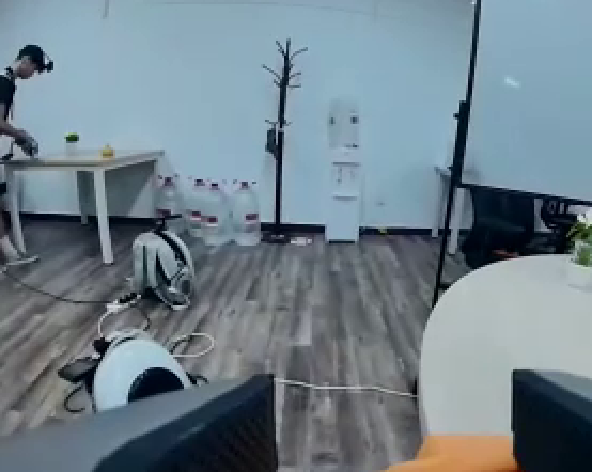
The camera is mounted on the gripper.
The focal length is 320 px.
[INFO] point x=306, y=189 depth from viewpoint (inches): 115
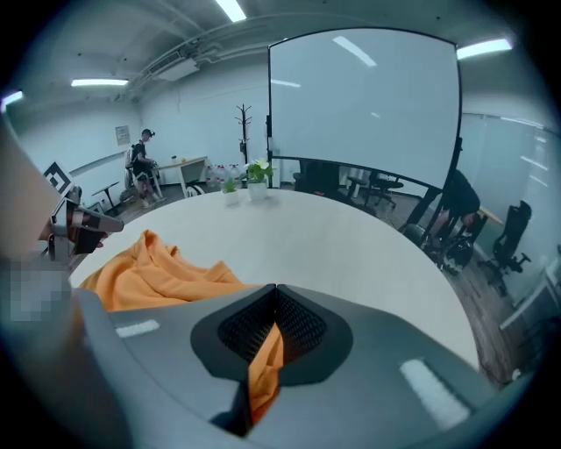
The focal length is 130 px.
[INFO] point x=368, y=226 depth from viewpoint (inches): 13
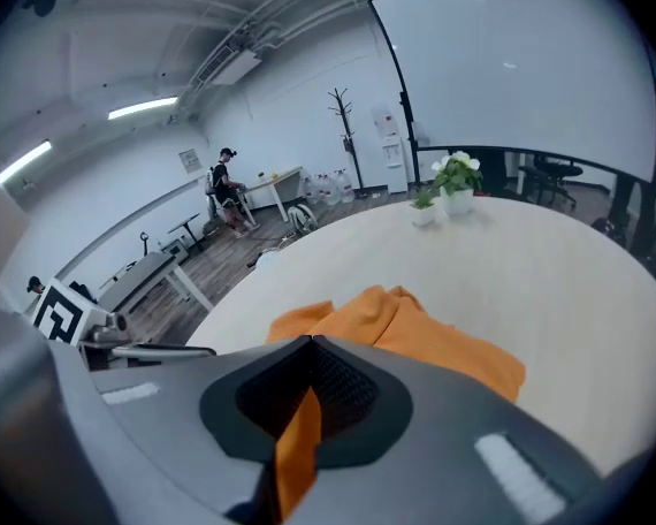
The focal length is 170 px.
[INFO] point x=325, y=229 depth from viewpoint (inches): 20
